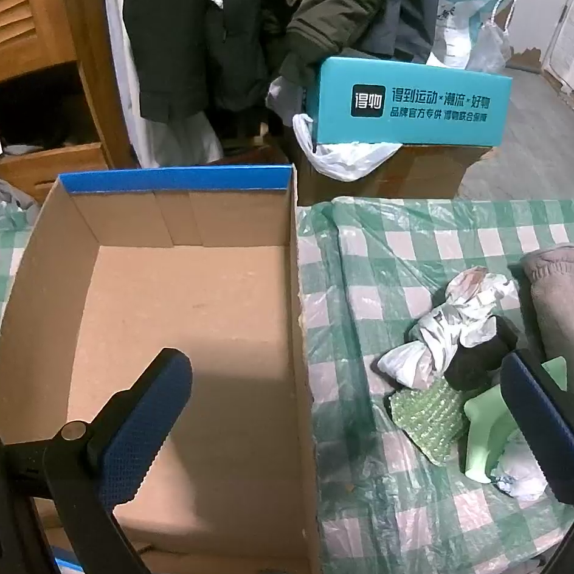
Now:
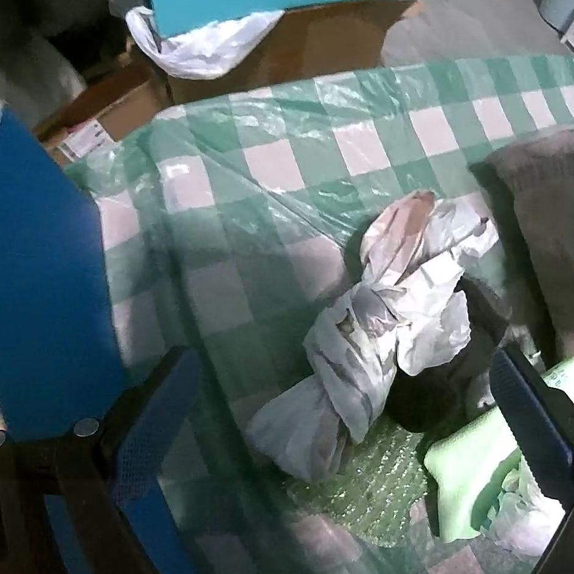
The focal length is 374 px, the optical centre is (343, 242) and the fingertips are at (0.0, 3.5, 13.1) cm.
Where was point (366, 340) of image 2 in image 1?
[447, 325]
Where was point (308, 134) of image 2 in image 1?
[421, 231]
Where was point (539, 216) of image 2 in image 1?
[545, 294]
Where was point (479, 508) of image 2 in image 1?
[490, 461]
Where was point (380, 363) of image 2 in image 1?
[452, 338]
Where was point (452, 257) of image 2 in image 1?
[492, 292]
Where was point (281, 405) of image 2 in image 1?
[401, 349]
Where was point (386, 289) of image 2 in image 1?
[459, 305]
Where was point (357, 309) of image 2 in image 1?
[444, 311]
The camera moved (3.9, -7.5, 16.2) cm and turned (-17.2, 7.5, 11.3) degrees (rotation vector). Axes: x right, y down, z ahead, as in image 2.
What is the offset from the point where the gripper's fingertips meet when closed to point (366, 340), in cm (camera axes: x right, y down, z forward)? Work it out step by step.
Match in image 1: (447, 325)
Lens distortion: small
Corrected for the turn = (447, 325) rotated by (17.2, -7.5, -11.3) degrees = (397, 195)
Parallax in y = 195 − 340 = -145 px
Pixels from centre = 195 − 242 = -47 px
Depth = (focal length × move down − pixels from centre × move ahead) / parallax = (374 × (-7.5) − (-47) × 16.2) / (-145) = (-2805 − (-761.4)) / (-145) = -2043.6 / (-145) = 14.1 cm
Right of the camera = (x − centre x) × depth / focal length = (366 − 343) × 14.1 / 374 = 0.9 cm
Down from the camera = (y − centre y) × depth / focal length = (340 − 242) × 14.1 / 374 = 3.7 cm
Offset = (right, down, depth) − fingertips = (0.9, 3.7, 14.1) − (0.0, 3.5, 13.1) = (0.9, 0.2, 1.0) cm
If I closed now, would that point be between the fingertips? maybe
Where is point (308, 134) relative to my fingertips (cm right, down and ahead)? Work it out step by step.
Match in image 1: (421, 231)
Lens distortion: small
Corrected for the turn = (421, 231) rotated by (17.2, -7.5, -11.3) degrees = (359, 105)
Parallax in x = 359 − 308 = 51 px
Pixels from centre = 359 − 343 = 16 px
Depth = (focal length × move right − pixels from centre × move ahead) / parallax = (374 × 3.9 − 16 × 16.2) / 51 = (1458.6 − 259.2) / 51 = 1199.4 / 51 = 23.5 cm
Right of the camera ≈ -2.3 cm
Down from the camera ≈ -7.0 cm
Offset = (right, down, depth) − fingertips = (-2.3, -7.0, 23.5) − (0.0, 3.5, 13.1) = (-2.3, -10.5, 10.4) cm
If I closed now, would that point be between the fingertips? no
